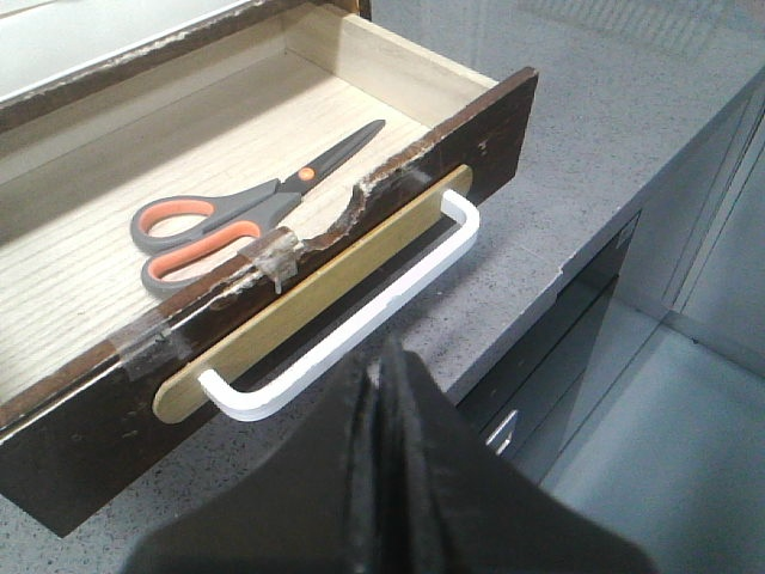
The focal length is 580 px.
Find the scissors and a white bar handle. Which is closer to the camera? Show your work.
Scissors: pixel (251, 212), depth ~ 34.0 cm
White bar handle: pixel (256, 405), depth ~ 23.1 cm
Comparison: 23.1 < 34.0
Closer: white bar handle
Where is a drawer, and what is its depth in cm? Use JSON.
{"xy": [219, 107], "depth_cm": 42.4}
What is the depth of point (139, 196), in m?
0.364
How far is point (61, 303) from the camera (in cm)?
31.0
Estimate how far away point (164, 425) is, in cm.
24.6
